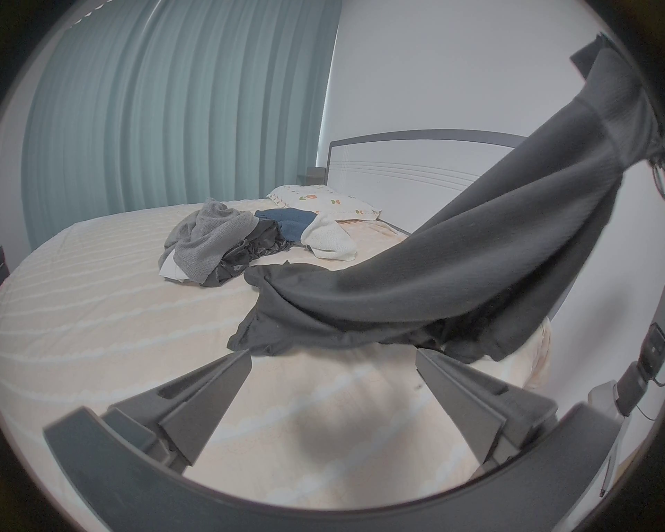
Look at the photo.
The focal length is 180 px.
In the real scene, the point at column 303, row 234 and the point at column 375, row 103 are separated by 908 mm, point to point.
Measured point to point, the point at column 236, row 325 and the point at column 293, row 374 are 117 mm apart.
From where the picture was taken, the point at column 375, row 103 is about 756 mm away.
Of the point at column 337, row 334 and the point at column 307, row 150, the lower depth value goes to the point at column 337, row 334.
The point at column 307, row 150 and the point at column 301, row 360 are 1715 mm apart.
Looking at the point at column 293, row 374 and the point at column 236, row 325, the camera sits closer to the point at column 293, row 374.
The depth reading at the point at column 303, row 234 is 458 mm.
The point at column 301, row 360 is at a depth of 211 mm.
